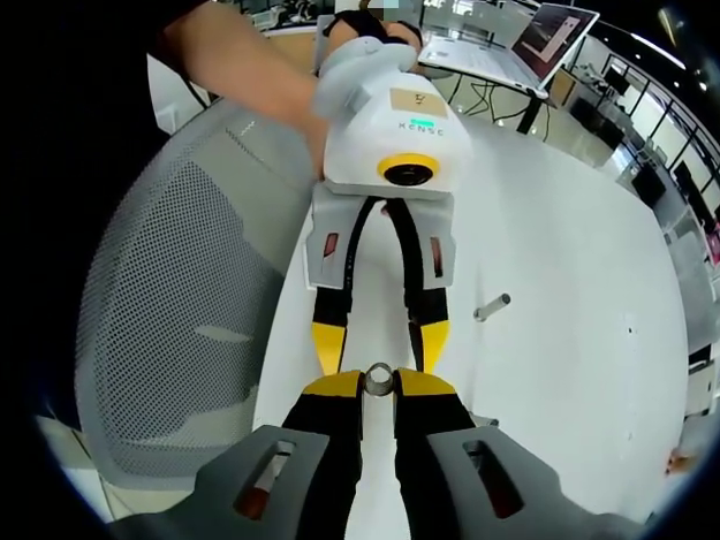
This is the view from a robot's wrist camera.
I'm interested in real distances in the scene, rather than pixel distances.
<question>how far point (x=196, y=425) from point (x=542, y=146)</question>
<answer>81.5 cm.</answer>
<question>So how far away from us is point (x=270, y=261) in this picture?</question>
<answer>28.2 cm.</answer>
<question>Could you estimate how far point (x=542, y=146) is from the camera?</question>
<answer>42.7 cm.</answer>
<question>Need depth of point (x=265, y=174) from the camera.</question>
<answer>26.4 cm.</answer>
<question>distance point (x=265, y=174) and point (x=505, y=144)</question>
<answer>47.4 cm.</answer>
<question>depth of point (x=295, y=321)</question>
<answer>24.3 cm.</answer>
